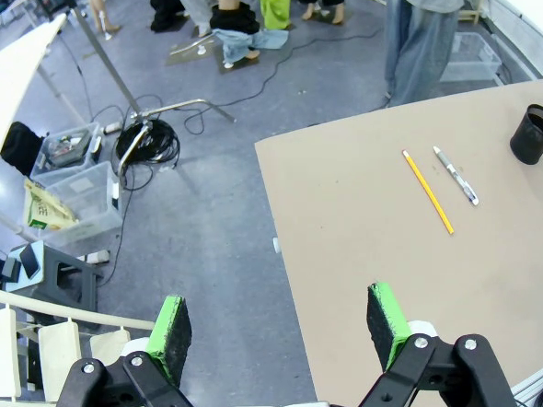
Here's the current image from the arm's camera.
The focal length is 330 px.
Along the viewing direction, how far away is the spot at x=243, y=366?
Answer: Depth: 1.28 m.
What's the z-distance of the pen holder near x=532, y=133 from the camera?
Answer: The depth is 0.49 m.
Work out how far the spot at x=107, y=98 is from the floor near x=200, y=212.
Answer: Around 1.46 m.
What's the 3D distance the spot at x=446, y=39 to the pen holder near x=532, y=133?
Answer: It's about 0.93 m.
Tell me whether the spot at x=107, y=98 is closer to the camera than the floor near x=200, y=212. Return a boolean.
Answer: False
